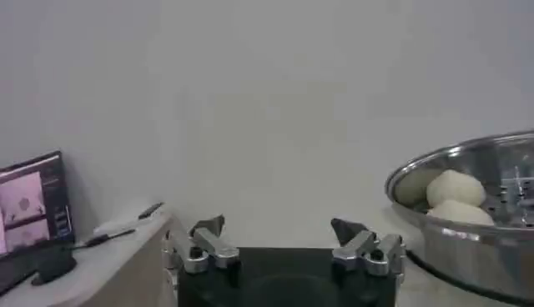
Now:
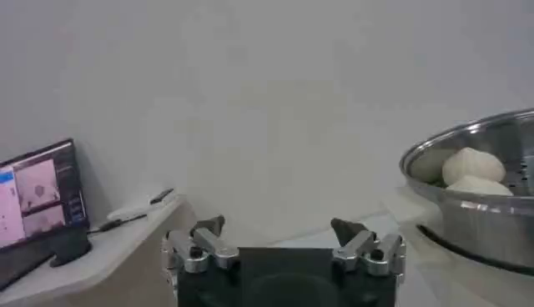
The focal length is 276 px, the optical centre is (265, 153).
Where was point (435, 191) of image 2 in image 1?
[416, 216]
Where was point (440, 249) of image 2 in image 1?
[422, 273]
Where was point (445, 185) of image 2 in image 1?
[428, 208]
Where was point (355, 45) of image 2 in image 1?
[344, 65]
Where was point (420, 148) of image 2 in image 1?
[405, 169]
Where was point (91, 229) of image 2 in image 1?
[76, 245]
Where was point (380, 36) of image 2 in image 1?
[368, 57]
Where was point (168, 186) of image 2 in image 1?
[157, 201]
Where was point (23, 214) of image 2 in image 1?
[6, 228]
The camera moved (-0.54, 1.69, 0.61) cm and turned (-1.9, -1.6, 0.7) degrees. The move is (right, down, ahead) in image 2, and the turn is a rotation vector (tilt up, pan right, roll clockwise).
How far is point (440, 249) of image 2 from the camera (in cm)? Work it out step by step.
In image 1: (422, 273)
Lens distortion: small
Corrected for the turn = (422, 273) rotated by (1.9, 1.6, -0.7) degrees = (432, 262)
Disparity in y = 262 - 249 = 13 px
Pixels from centre = 262 - 153 = 109 px
Depth = (focal length × move down - pixels from centre × move ahead) / disparity = (276 × 1.69 - 109 × 0.61) / 13 = (466.44 - 66.49) / 13 = 399.95 / 13 = 30.8 cm
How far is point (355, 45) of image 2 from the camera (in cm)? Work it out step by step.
In image 1: (344, 65)
Lens distortion: small
Corrected for the turn = (344, 65) rotated by (1.9, 1.6, -0.7) degrees = (352, 53)
Disparity in y = 53 - 45 = 8 px, too small to triangulate
Depth by eye ≈ 65.7 cm
